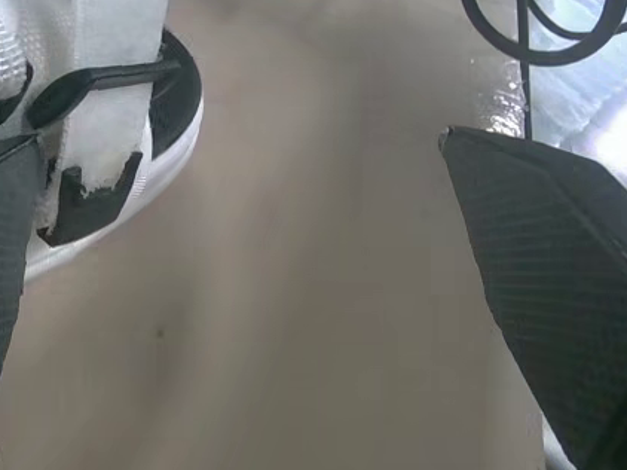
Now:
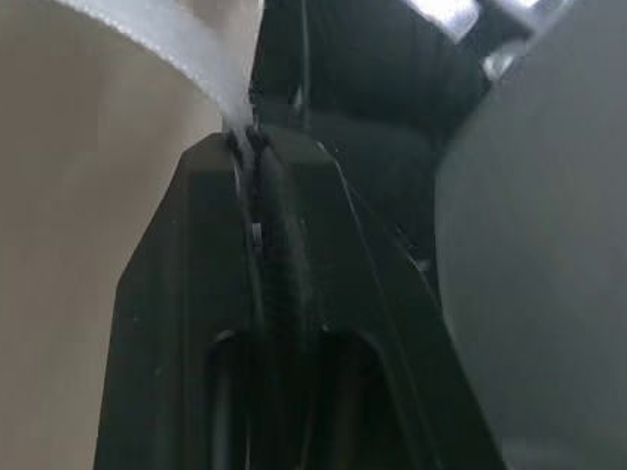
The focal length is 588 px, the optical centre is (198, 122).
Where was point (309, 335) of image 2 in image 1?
on the gripper
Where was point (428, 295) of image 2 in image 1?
on the gripper
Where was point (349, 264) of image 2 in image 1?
on the gripper
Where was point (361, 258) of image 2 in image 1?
on the gripper
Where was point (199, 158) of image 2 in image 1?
on the gripper
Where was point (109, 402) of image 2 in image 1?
on the gripper
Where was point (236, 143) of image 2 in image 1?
on the gripper
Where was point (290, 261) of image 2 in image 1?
on the gripper
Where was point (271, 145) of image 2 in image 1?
on the gripper
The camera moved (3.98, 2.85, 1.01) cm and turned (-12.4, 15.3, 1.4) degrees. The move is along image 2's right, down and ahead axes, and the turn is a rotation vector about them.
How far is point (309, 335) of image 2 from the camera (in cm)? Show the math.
In image 1: it moves with the camera, so can't triangulate
Depth ≈ 5.8 cm
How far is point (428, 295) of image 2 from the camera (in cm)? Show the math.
In image 1: it moves with the camera, so can't triangulate
Depth ≈ 6.2 cm
